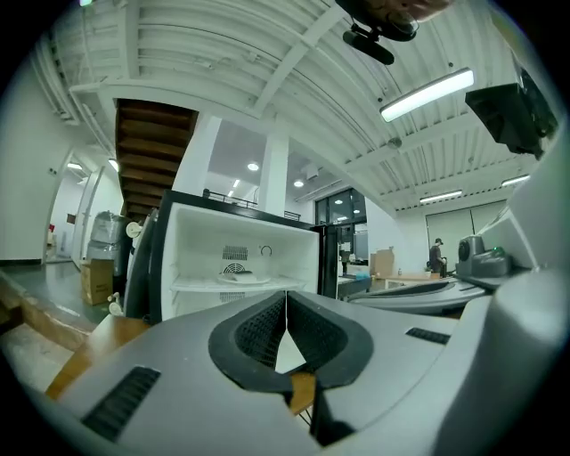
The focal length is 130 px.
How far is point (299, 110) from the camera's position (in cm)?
197.2

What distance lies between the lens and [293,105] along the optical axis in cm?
187.4

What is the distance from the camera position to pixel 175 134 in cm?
191.4

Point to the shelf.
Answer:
[280, 284]

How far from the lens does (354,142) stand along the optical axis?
2.52 metres

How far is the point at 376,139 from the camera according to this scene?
2.29m

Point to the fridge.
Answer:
[191,254]

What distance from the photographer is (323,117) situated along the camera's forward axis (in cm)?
204.3
